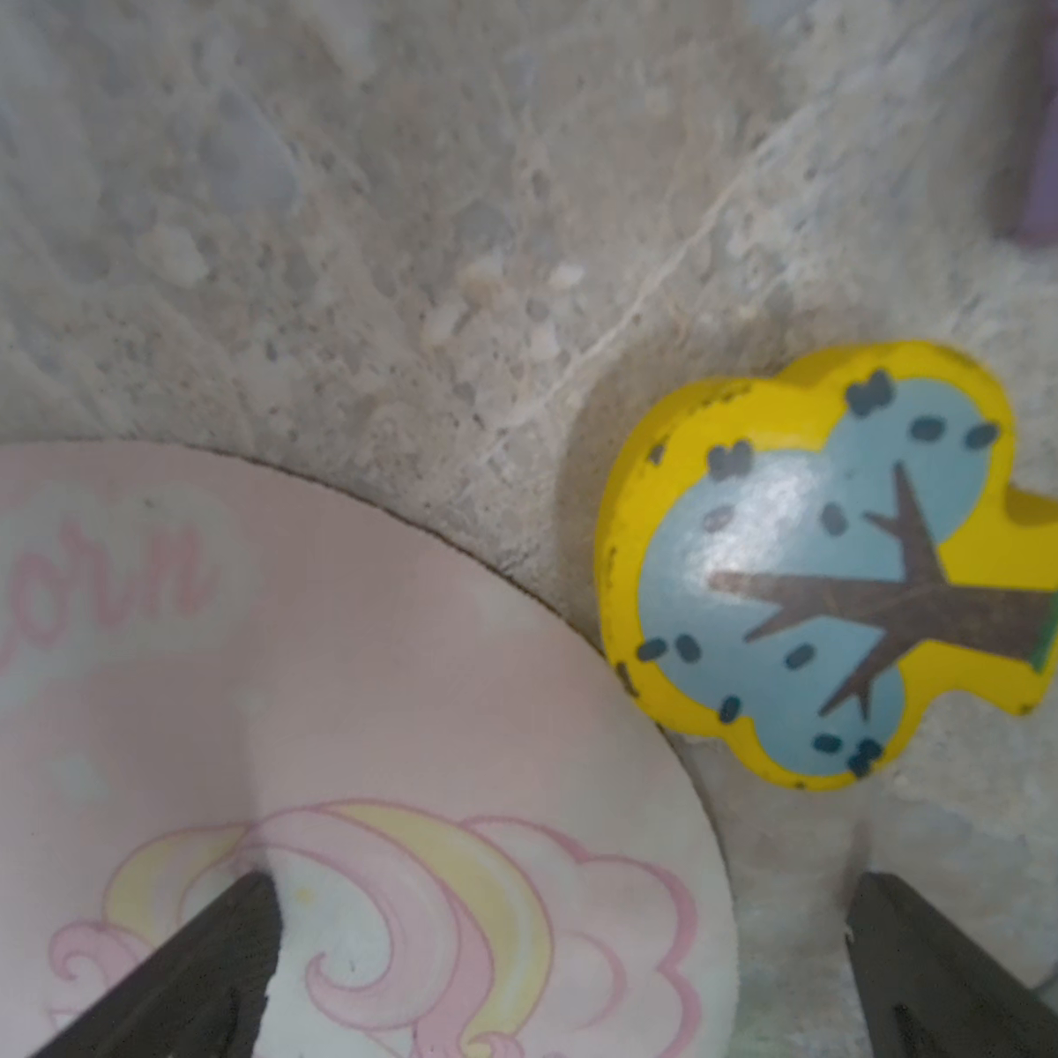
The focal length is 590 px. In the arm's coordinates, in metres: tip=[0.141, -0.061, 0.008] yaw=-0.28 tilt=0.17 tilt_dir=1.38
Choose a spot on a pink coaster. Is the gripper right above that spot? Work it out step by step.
Pink coaster: pixel (108, 674)
Going straight down, the gripper lands at: (567, 893)
Error right in the image ~ -0.066 m
Error up in the image ~ 0.036 m
Image right, in the arm's axes = (cos(yaw), sin(yaw)) = (cos(-0.28), sin(-0.28)) = (0.961, -0.276)
Image up, in the arm's axes = (-sin(yaw), cos(yaw)) = (0.276, 0.961)
Move = error right * image right + error up * image up = -0.066 * (0.961, -0.276) + 0.036 * (0.276, 0.961) = (-0.053, 0.053) m
Goal = tip + move = (0.141, -0.061) + (-0.053, 0.053) = (0.088, -0.008) m
Length of the move = sqrt((-0.053)**2 + 0.053**2) = 0.075 m
Lined up (within 0.02 m)? 0.075 >= 0.02, so no
